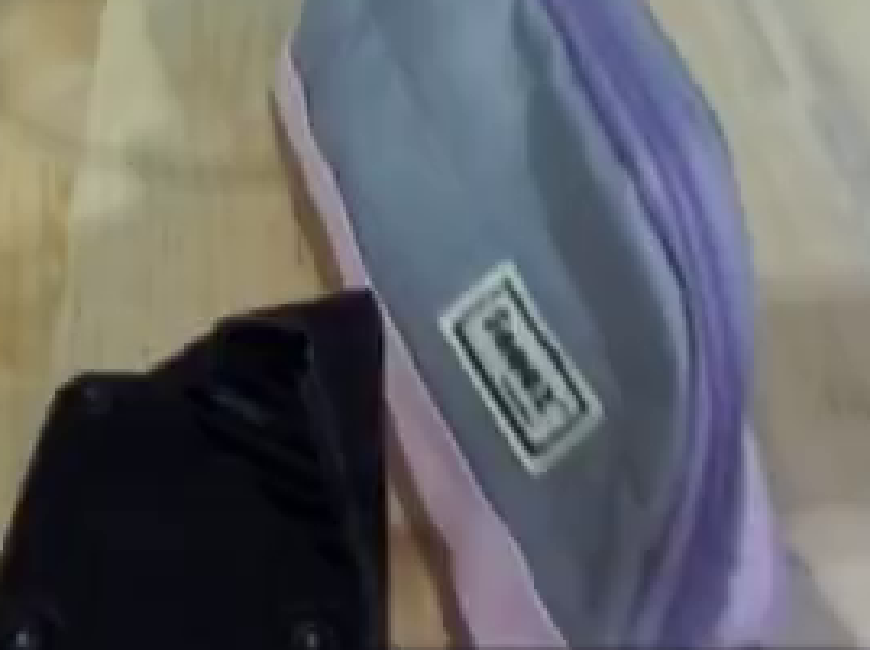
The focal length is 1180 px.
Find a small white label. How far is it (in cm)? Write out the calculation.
Pixel: (538, 399)
Edges: (469, 288), (569, 447)
Span in pixels = √((569 - 469)² + (447 - 288)²) = 188 px
Physical span ≈ 3.9 cm
Distance = focal length · physical span / span in pixels = 1180 · 3.9 / 188 = 24.5 cm
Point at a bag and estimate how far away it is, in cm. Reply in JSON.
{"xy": [496, 114], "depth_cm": 25.0}
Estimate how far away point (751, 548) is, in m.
0.22
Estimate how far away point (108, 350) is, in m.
0.29
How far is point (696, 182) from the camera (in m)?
0.21
